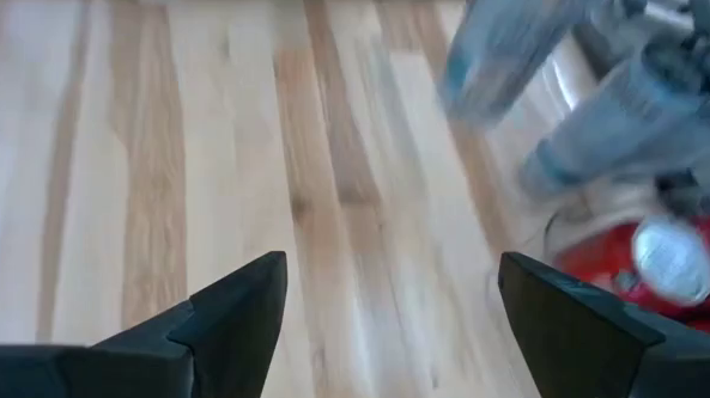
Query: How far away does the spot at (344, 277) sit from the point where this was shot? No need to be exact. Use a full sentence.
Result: From where the picture was taken, the spot at (344, 277) is about 0.32 meters away.
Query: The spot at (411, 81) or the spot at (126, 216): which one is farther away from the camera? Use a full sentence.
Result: Between the spot at (126, 216) and the spot at (411, 81), the one that lies farther from the camera is the spot at (411, 81).
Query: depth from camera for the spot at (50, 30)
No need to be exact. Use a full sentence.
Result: Along the camera's viewing axis, the spot at (50, 30) is 0.38 meters out.
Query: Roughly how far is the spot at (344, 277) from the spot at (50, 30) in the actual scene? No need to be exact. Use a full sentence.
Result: Measured point to point, the spot at (344, 277) and the spot at (50, 30) are 0.38 meters apart.
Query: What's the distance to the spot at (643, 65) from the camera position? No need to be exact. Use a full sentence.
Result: The scene depth at the spot at (643, 65) is 0.26 meters.
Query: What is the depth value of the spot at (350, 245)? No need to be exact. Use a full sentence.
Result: The depth of the spot at (350, 245) is 0.34 meters.
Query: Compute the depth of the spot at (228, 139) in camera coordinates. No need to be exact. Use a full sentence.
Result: From the lens, the spot at (228, 139) is about 0.36 meters away.
